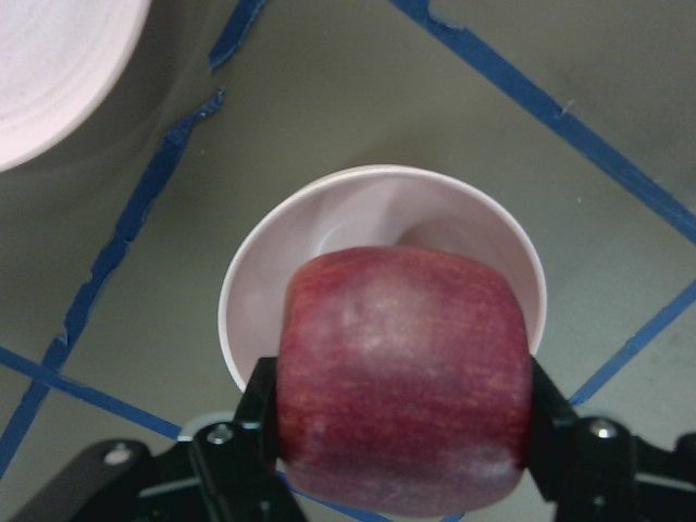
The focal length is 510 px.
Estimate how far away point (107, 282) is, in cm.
23.3
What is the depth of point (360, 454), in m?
0.12
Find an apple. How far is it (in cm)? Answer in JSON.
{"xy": [405, 364], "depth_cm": 11.7}
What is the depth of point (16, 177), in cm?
21.1
